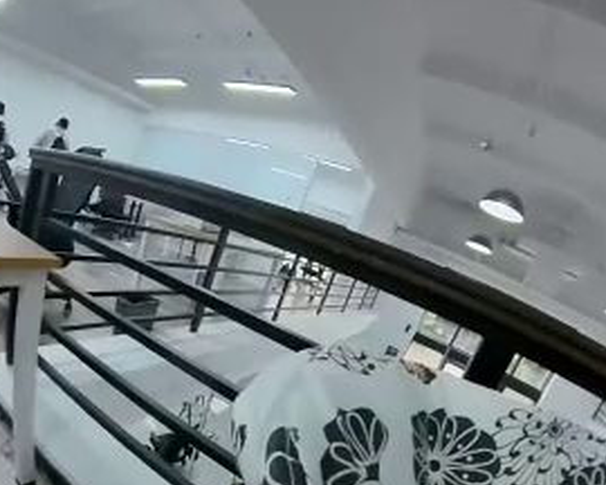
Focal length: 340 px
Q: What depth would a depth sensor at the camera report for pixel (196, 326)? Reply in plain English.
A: From the viewpoint of this photo, pixel (196, 326) is 90.2 inches away.
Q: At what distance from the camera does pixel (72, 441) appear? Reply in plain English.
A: Pixel (72, 441) appears at a camera distance of 34.7 inches.
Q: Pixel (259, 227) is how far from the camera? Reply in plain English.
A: Along the camera's viewing axis, pixel (259, 227) is 27.1 inches out.
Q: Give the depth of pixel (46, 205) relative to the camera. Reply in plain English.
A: In this image, the depth of pixel (46, 205) is roughly 42.5 inches.
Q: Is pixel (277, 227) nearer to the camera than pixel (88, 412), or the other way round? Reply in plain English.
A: Measured from the camera, the closer of pixel (88, 412) and pixel (277, 227) is pixel (277, 227).
